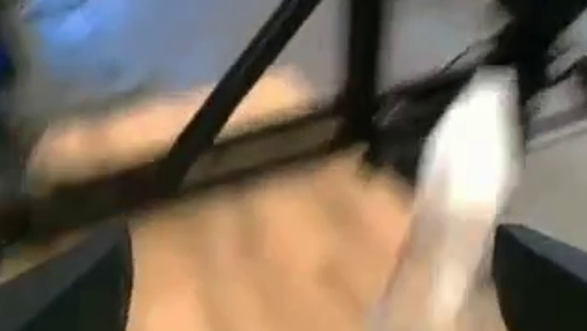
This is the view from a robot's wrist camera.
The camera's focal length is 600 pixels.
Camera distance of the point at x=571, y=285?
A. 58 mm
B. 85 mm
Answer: B.
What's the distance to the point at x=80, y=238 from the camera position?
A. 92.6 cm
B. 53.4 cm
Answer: B.
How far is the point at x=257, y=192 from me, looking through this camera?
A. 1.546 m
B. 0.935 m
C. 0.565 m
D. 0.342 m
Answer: C.
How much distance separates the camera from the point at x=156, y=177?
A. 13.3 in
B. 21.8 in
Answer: B.
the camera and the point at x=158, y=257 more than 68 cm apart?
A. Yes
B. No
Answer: B.
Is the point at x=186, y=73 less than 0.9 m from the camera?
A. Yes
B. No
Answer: B.
